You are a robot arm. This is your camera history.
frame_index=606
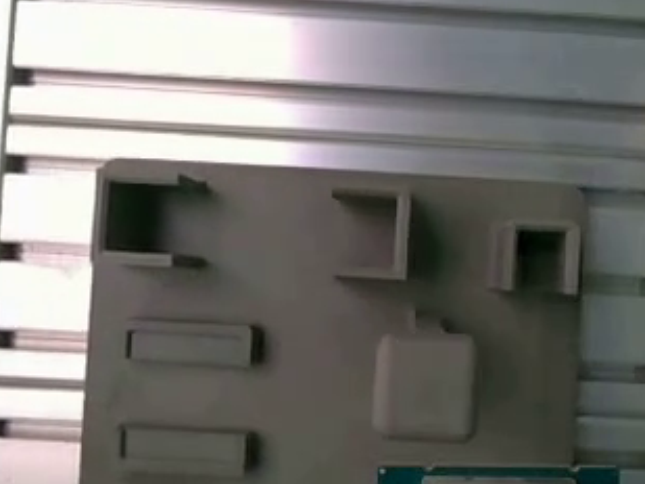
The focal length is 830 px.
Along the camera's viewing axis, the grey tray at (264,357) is 37 cm out.
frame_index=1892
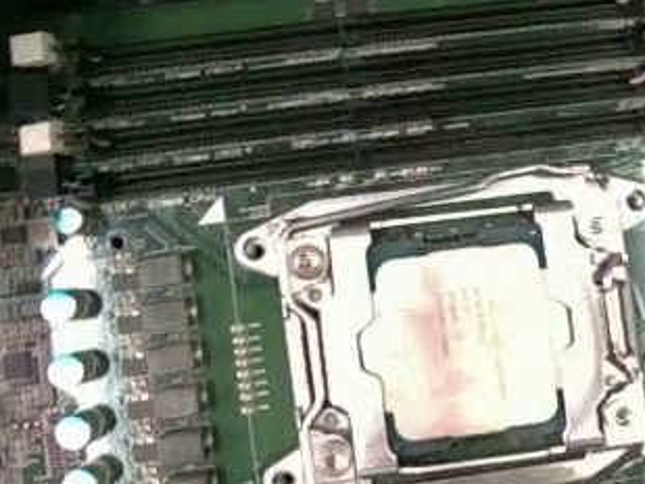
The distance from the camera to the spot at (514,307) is 19 cm.
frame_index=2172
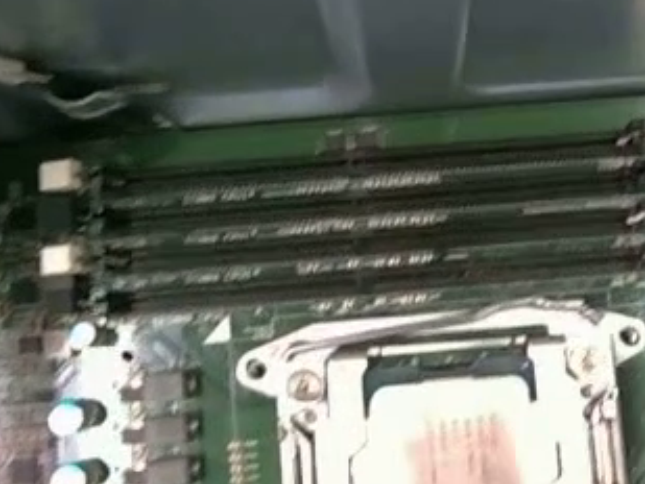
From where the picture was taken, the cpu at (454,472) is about 20 cm away.
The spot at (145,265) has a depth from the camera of 22 cm.
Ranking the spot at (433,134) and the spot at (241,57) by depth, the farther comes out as the spot at (433,134).
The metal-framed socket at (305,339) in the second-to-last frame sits 20 cm from the camera.
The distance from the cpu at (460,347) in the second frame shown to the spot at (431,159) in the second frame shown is 5 cm.
